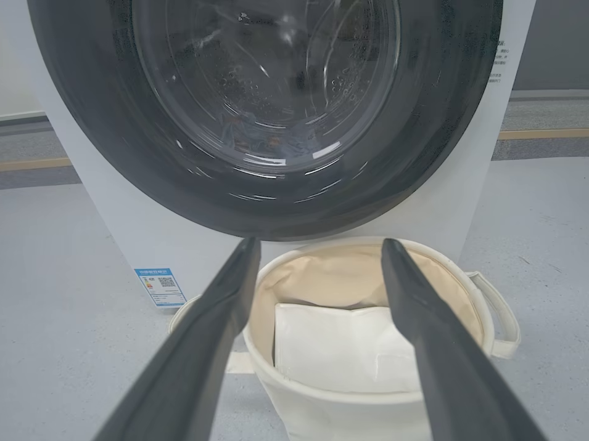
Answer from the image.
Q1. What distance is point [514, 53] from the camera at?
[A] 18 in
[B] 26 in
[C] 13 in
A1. C

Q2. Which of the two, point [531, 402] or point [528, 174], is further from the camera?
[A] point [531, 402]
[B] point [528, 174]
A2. B

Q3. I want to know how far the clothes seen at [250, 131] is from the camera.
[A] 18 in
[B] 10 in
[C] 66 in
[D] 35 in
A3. A

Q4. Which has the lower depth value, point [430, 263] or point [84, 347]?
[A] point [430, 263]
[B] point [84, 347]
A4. A

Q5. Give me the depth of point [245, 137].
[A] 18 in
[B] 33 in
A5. A

